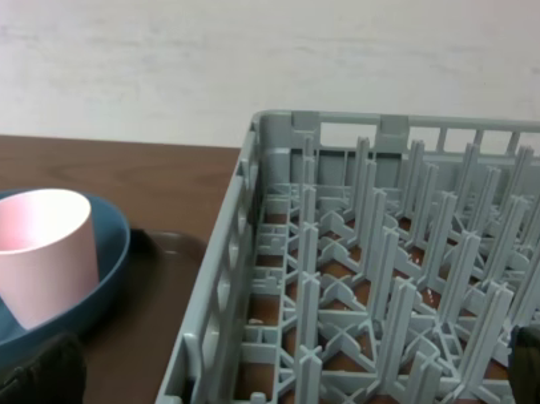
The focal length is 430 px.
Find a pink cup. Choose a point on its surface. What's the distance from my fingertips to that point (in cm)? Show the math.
Where the fingertips would meet: at (286, 369), depth: about 9.5 cm
Pink cup: at (49, 217), depth: about 31.0 cm
Forward = object depth - fingertip depth = 31.0 - 9.5 = 21.5 cm
Right of the fingertips: about -17.1 cm
Down from the fingertips: about -3.0 cm
Distance = sqrt(forward^2 + right^2 + down^2) = sqrt(21.5^2 + (-17.1)^2 + (-3.0)^2) = 27.6 cm
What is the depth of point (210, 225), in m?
0.444
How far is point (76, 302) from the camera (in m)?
0.293
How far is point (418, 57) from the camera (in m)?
0.531
